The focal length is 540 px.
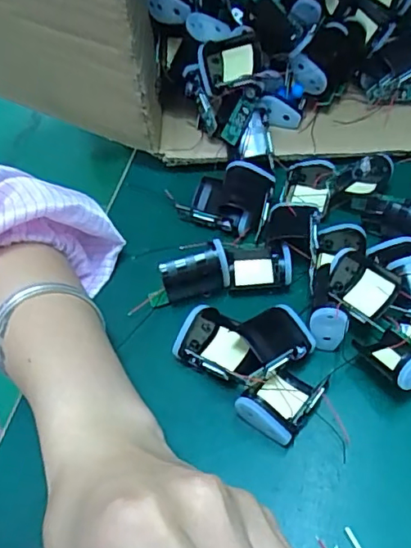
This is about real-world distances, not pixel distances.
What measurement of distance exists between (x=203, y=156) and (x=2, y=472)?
25.9 centimetres

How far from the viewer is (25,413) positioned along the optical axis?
0.299 meters

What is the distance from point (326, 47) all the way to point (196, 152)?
0.135 m

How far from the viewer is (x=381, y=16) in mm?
464

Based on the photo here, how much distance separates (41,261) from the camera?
1.061 feet

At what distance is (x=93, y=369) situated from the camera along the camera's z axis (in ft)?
0.861

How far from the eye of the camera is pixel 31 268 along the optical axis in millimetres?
316

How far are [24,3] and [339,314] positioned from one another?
0.285 meters

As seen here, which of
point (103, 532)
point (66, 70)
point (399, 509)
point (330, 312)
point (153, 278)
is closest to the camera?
point (103, 532)

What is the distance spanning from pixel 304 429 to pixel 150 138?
23.7cm

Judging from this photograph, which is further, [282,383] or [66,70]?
[66,70]

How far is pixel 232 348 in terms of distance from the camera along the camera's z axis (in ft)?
1.055

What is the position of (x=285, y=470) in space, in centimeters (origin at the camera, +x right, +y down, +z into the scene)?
(4.4, 10.8, 27.8)

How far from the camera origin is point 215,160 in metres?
0.425

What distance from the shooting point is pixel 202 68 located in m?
0.418

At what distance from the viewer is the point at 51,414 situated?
0.762 ft

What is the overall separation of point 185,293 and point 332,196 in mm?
138

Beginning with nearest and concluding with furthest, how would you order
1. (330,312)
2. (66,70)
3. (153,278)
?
(330,312)
(153,278)
(66,70)

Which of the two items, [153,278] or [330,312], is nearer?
[330,312]

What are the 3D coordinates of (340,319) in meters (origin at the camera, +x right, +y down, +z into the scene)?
(0.079, 0.027, 0.300)

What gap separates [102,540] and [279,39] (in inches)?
15.62

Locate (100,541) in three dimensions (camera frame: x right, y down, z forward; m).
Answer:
(-0.031, 0.080, 0.157)

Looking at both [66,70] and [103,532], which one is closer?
[103,532]
